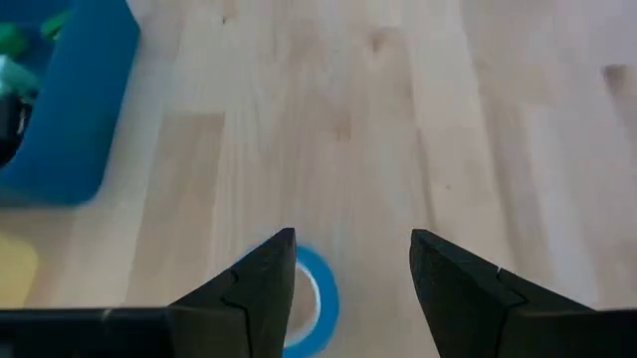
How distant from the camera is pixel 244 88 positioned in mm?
248

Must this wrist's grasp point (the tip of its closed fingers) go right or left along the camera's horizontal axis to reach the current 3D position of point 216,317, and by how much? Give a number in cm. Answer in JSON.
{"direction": "left", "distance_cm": 2.6}

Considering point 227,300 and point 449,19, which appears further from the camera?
point 449,19

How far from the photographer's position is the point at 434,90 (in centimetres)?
23.9

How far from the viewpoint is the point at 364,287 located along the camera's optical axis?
0.192 m

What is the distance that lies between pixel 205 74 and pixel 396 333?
0.231 meters

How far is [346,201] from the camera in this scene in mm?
212

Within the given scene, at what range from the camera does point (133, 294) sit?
0.197 meters

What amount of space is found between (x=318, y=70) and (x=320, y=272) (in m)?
0.153

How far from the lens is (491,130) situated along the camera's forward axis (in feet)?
0.739

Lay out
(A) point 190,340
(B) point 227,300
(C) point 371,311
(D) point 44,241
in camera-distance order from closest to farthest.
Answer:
(A) point 190,340 → (B) point 227,300 → (C) point 371,311 → (D) point 44,241

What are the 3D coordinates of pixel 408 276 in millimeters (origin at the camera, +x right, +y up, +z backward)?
(52, -57, -193)

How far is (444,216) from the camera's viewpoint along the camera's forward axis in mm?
205

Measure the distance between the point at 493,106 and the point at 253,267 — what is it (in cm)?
22.3

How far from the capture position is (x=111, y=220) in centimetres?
21.5

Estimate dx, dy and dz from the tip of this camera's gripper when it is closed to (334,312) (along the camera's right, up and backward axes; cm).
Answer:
(-0.2, -5.6, -7.6)

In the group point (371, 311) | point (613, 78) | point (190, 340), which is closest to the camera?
point (190, 340)

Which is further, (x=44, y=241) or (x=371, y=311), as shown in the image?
(x=44, y=241)

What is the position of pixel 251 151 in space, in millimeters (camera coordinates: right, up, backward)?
(-49, 22, -229)

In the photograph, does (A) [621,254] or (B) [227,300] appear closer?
(B) [227,300]

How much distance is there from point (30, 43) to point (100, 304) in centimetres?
23.5

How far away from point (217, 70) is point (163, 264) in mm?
152

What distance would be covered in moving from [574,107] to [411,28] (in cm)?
13.4

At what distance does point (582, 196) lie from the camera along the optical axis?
0.673 ft

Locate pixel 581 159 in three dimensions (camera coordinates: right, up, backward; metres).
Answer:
(0.175, 0.015, -0.214)

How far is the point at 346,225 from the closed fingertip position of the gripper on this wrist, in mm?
97

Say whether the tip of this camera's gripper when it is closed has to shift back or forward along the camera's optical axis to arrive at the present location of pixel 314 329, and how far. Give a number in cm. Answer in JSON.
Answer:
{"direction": "forward", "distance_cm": 7.4}
